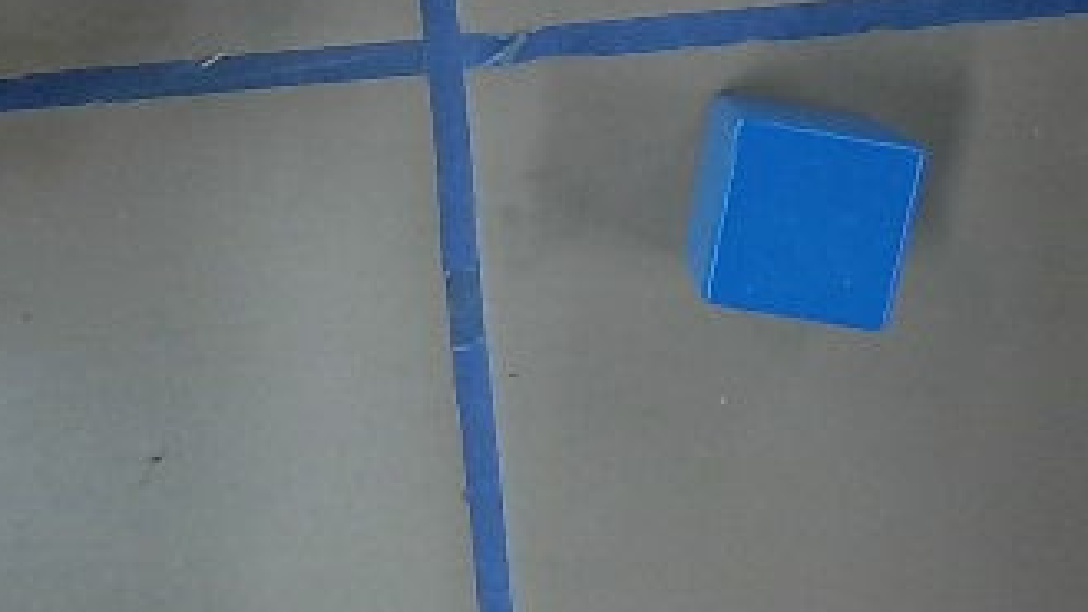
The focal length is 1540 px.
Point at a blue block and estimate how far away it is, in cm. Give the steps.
Position in the image: (808, 196)
Opposite edges: (786, 316), (820, 114)
Apparent size = sqrt((820 - 786)**2 + (316 - 114)**2) = 205 px
Physical size ~ 5.2 cm
Depth = focal length * physical size / apparent size = 1540 * 5.2 / 205 = 39.1 cm
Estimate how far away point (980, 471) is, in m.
0.453
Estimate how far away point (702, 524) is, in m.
0.452
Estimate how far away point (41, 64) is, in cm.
42.4
